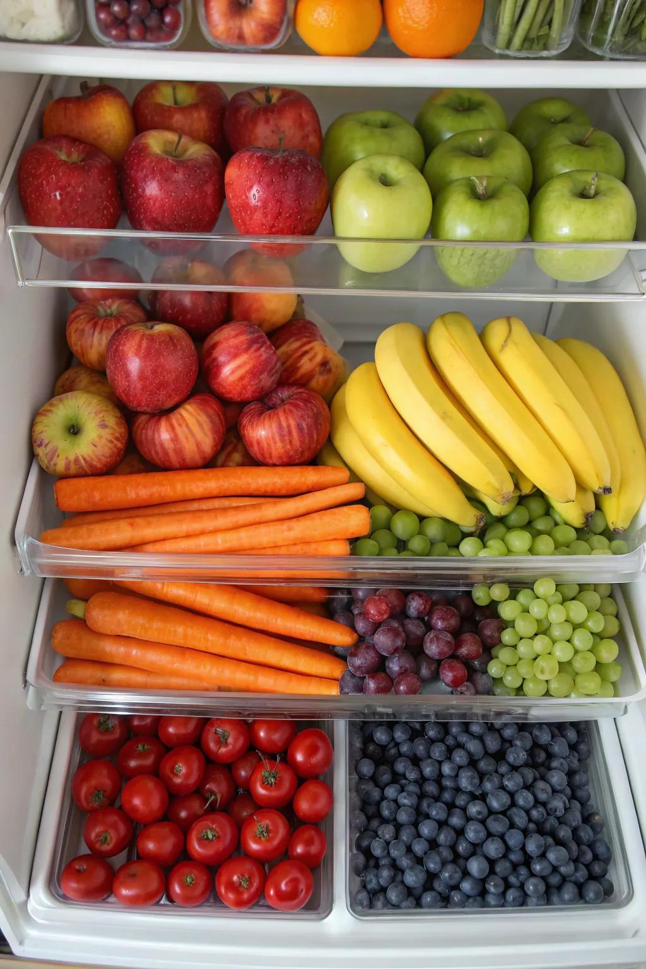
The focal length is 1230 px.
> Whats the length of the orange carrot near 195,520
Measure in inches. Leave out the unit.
9.6
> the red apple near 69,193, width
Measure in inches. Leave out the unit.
3.3
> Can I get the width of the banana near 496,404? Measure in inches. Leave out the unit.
1.3
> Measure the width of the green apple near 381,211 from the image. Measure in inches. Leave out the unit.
3.0
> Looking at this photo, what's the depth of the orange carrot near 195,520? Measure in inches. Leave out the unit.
36.2
